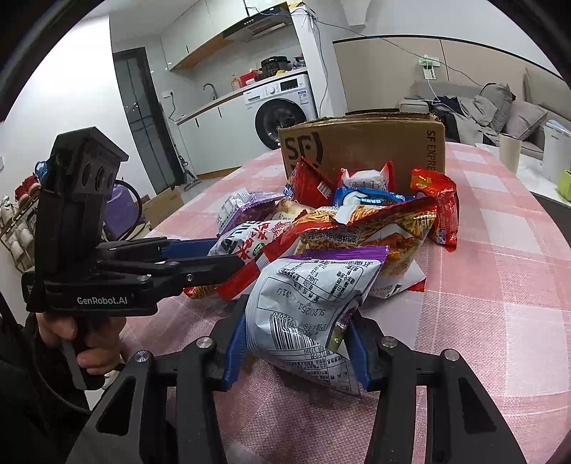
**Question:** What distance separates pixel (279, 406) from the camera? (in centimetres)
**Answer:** 10.9cm

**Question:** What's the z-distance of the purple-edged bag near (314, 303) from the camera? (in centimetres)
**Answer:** 9.7cm

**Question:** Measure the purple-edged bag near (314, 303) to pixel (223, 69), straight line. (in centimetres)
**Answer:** 337.6cm

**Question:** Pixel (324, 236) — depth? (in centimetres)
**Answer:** 12.1cm

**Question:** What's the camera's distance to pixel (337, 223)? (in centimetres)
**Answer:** 12.3cm

